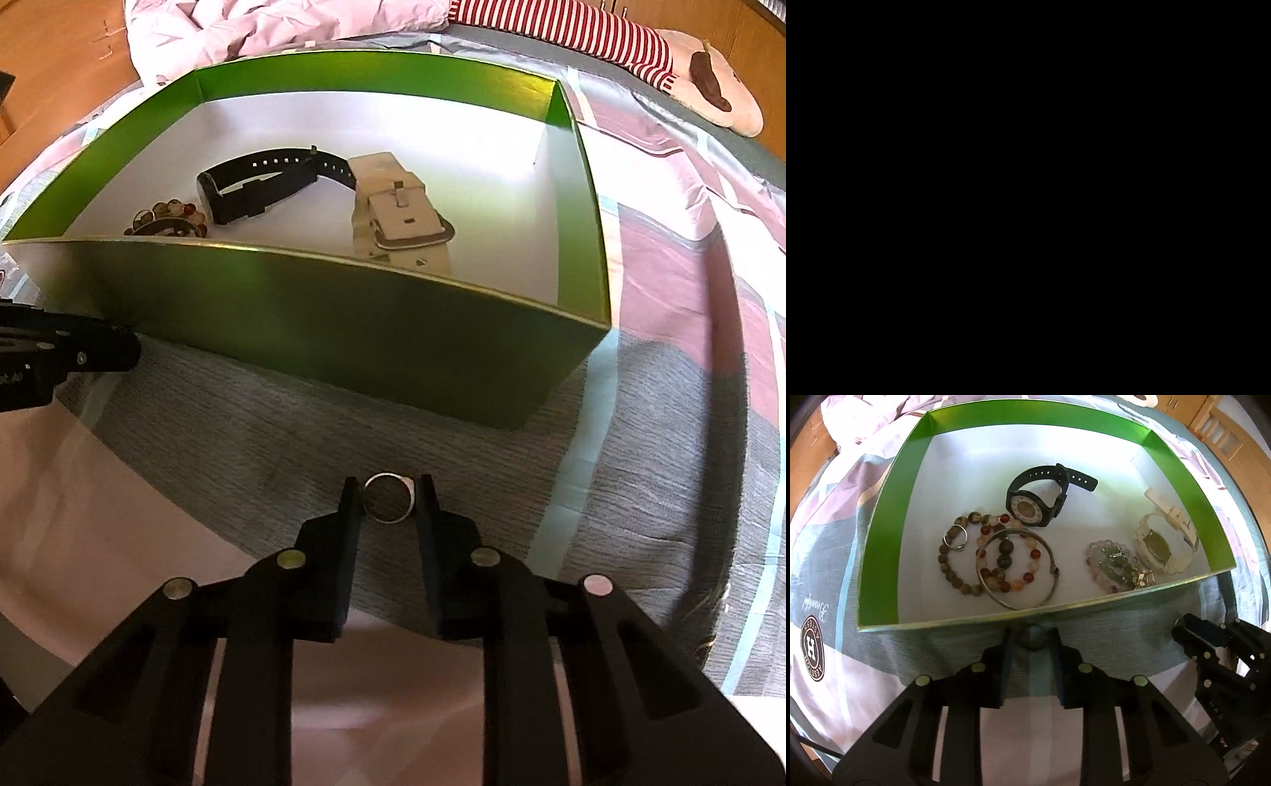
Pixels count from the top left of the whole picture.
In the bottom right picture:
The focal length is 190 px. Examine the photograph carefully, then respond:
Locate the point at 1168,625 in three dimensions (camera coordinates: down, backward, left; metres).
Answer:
(0.039, -0.141, -0.135)

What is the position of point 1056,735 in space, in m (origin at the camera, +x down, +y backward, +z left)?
(0.114, -0.108, -0.020)

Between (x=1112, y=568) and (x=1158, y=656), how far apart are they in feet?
0.309

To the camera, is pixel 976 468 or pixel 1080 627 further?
pixel 976 468

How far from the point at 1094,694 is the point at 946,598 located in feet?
0.374

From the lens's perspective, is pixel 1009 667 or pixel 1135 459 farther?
pixel 1135 459

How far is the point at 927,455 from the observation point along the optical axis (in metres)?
0.126

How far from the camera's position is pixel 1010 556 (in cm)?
14.0

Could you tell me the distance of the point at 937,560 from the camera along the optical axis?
0.133 meters

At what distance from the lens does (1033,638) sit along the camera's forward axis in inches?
4.99

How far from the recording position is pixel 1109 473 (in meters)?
0.186

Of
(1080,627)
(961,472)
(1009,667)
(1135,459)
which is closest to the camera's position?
(1009,667)

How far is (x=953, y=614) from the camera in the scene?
0.124 meters

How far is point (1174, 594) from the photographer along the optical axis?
0.150 metres

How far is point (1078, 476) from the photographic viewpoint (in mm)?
160

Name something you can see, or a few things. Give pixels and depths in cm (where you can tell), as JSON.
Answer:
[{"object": "white watch", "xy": [1159, 539], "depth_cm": 14.6}, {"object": "small ring", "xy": [955, 537]}, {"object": "black watch", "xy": [1030, 506], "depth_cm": 12.7}, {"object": "green box", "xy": [880, 539], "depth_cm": 7.1}, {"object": "metal bangle", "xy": [1018, 573]}]

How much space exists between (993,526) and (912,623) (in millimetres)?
105

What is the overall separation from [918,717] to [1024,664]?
83mm
